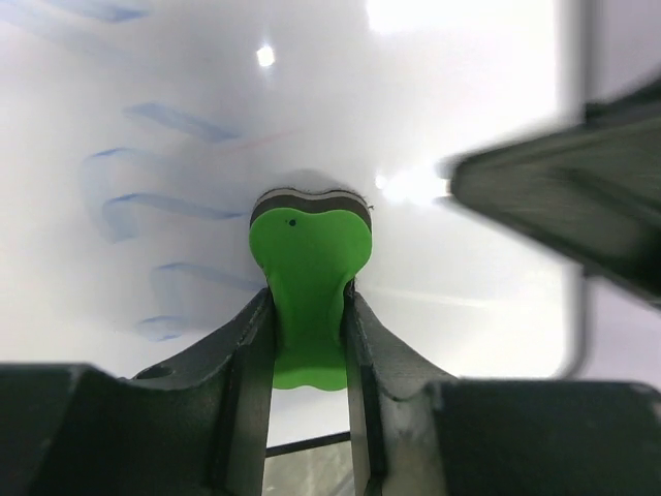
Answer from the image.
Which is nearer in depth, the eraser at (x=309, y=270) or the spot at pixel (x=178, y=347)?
It looks like the eraser at (x=309, y=270) is nearer.
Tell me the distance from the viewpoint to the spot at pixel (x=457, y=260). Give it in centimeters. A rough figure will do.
I'd estimate 16 cm.
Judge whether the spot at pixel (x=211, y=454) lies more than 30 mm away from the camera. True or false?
True.
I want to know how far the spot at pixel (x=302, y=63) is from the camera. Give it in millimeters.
It's 124 mm away.
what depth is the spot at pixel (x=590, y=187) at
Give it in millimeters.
That's 120 mm.
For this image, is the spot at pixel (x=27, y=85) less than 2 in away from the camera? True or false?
False.
